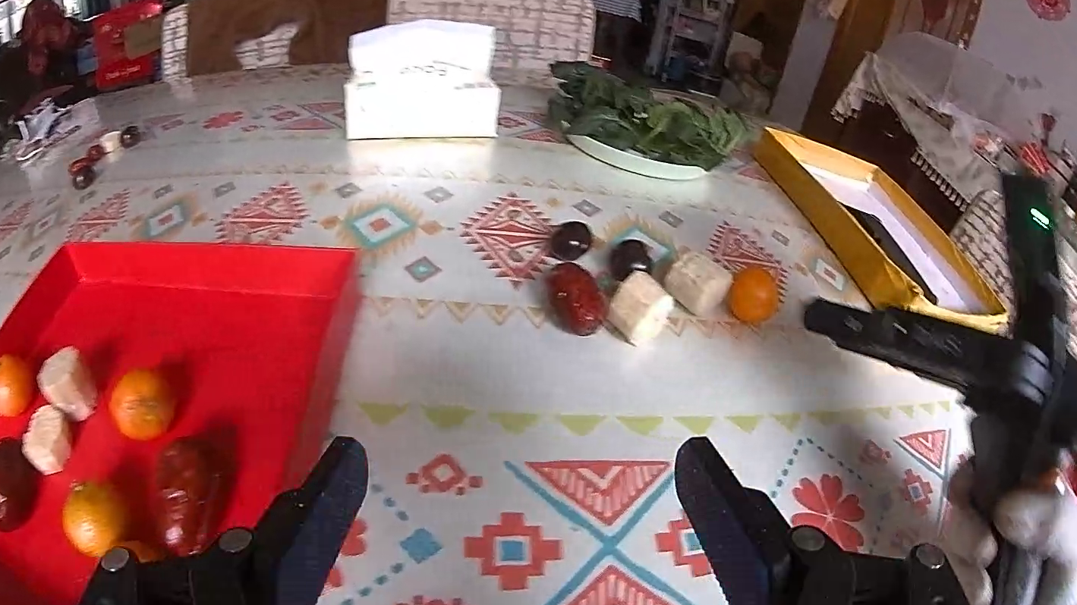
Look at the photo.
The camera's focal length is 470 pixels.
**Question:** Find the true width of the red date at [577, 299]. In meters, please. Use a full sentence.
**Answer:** In reality, the red date at [577, 299] is 0.028 meters wide.

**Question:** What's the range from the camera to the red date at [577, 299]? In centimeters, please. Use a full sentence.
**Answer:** The distance between the lens and the red date at [577, 299] is 23.9 centimeters.

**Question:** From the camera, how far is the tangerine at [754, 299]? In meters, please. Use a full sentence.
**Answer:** Seen from the camera, the tangerine at [754, 299] lies at a depth of 0.262 meters.

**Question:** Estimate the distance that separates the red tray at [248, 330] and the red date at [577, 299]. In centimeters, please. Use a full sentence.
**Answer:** The estimated distance from the red date at [577, 299] to the red tray at [248, 330] is 17.7 centimeters.

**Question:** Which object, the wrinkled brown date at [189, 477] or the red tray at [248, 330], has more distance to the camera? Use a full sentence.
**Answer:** Of the wrinkled brown date at [189, 477] and the red tray at [248, 330], the one farther from the camera is the red tray.

